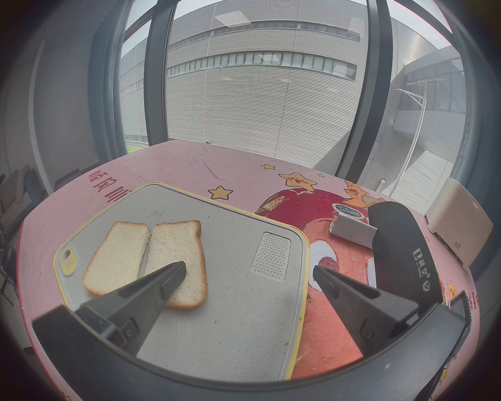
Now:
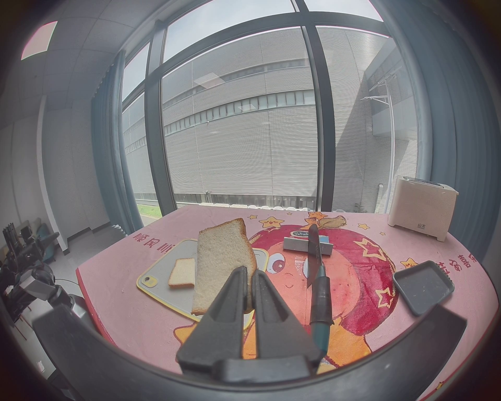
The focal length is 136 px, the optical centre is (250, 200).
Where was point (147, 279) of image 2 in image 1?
[67, 255]
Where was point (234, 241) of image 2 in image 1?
moved
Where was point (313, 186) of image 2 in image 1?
[337, 154]
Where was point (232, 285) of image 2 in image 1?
on the gripper
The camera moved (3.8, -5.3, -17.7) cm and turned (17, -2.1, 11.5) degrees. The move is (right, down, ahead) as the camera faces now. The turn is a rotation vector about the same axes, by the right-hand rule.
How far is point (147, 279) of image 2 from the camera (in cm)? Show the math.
Match in image 1: (67, 255)
Lens distortion: too large to triangulate
Depth: about 22.5 cm
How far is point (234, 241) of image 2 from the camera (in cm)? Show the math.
Match in image 1: it moved, so can't triangulate
Depth: about 10.8 cm
